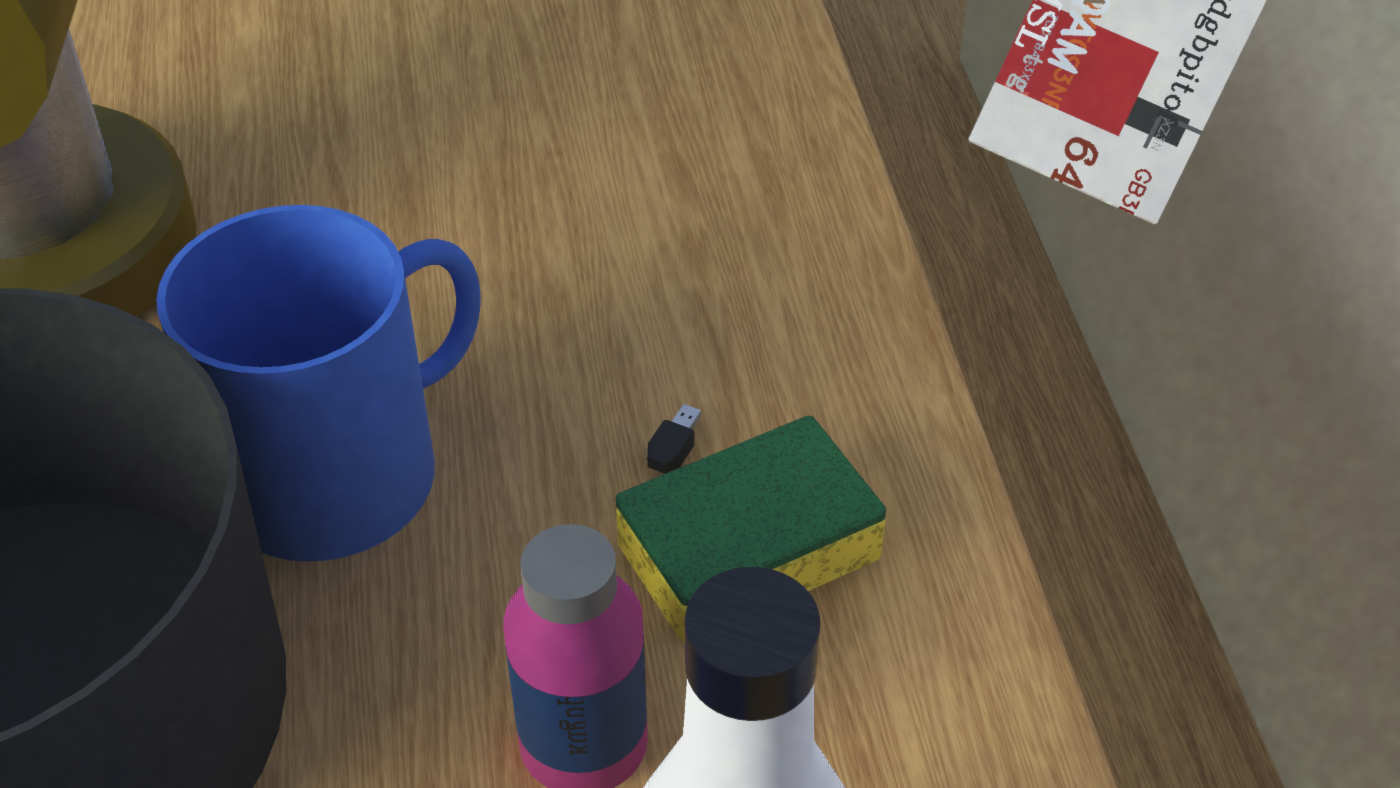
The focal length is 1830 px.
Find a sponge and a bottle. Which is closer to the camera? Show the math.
Sponge: pixel (751, 517), depth ≈ 68.2 cm
Bottle: pixel (576, 662), depth ≈ 58.3 cm
Comparison: 58.3 < 68.2
Closer: bottle
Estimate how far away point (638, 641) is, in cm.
59.6
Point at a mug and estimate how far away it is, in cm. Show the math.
Position in the image: (333, 411)
Edges: (277, 206), (415, 514)
Size in pixels = √((415 - 277)² + (514 - 206)²) = 338 px
Physical size ≈ 13.0 cm
Depth = focal length × physical size / size in pixels = 1830 × 13.0 / 338 = 70.4 cm
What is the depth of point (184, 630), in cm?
55.6
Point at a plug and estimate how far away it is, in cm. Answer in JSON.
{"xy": [673, 440], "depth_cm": 73.6}
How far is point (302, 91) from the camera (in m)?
0.91
